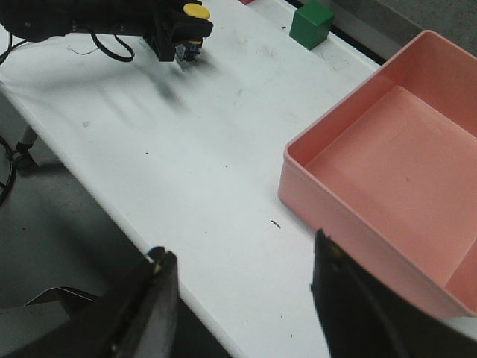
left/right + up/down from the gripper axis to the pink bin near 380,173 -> right 19.1 centimetres and down 11.0 centimetres
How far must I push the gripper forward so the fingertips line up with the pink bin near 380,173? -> approx. 37.3 centimetres
